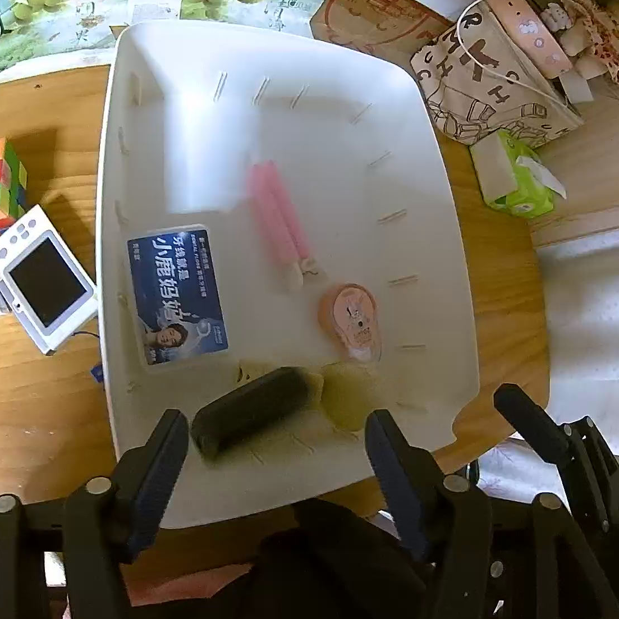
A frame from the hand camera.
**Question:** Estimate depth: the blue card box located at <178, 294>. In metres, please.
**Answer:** I'd estimate 0.20 metres.

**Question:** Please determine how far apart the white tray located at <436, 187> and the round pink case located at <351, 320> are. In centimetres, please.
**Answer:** 13 centimetres

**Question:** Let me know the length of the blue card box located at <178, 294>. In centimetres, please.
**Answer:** That's around 8 centimetres.

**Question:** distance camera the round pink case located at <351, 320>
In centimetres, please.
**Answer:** Estimated at 27 centimetres.

